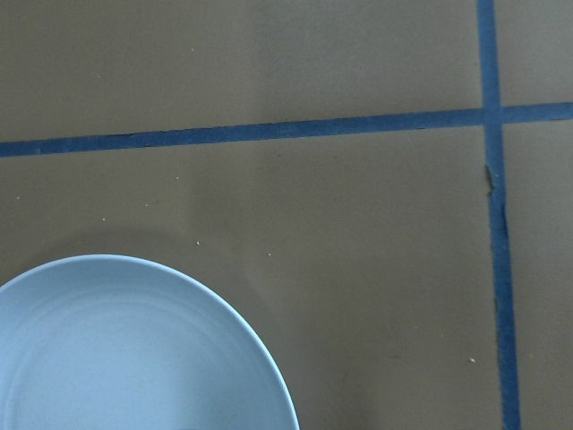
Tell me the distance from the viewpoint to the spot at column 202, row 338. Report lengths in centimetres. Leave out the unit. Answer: 24.9
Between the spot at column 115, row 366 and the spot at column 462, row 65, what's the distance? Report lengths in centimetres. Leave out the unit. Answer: 28.0
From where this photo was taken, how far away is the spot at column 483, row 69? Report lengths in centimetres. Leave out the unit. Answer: 24.4
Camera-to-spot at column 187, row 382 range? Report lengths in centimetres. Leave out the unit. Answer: 25.2
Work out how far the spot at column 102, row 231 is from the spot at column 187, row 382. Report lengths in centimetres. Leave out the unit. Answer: 11.0
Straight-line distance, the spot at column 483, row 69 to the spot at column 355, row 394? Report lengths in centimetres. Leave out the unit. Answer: 20.7
